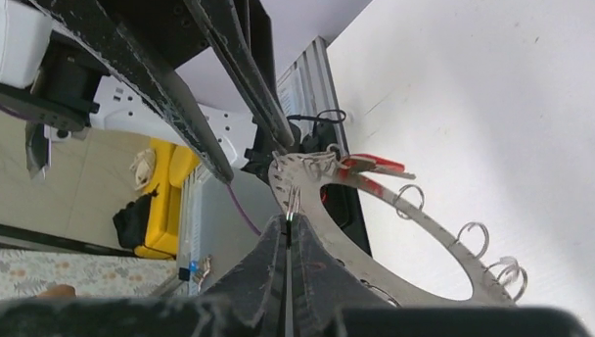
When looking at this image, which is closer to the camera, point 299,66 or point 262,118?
point 262,118

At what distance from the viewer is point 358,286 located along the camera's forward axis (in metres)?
0.08

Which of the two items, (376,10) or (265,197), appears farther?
(265,197)

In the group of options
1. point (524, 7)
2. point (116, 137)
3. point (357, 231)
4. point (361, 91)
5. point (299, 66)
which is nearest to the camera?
point (524, 7)

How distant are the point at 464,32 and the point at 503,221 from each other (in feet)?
0.81

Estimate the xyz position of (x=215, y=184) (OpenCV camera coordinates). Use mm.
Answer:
(-190, 37, 977)

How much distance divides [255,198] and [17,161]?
92.00 inches

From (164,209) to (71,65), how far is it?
2.10 meters

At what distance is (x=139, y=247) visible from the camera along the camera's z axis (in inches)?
99.59

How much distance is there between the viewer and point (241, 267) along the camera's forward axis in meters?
0.10

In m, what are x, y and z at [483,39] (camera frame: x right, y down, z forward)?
(0.216, -0.149, 0.491)

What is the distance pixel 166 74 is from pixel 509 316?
0.17 metres

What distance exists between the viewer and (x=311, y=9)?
2.448 feet

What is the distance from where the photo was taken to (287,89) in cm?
83.2

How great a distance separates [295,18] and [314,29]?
0.04 m

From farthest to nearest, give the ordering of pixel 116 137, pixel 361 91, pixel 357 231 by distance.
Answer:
1. pixel 116 137
2. pixel 361 91
3. pixel 357 231

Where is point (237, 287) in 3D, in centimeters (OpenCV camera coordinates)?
(-1.2, 2.3, 8.3)

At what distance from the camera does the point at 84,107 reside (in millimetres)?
469

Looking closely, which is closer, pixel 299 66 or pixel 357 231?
pixel 357 231

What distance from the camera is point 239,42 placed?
158 mm

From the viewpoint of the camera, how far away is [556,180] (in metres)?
0.37

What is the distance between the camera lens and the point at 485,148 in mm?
442

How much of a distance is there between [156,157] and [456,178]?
265.8 centimetres
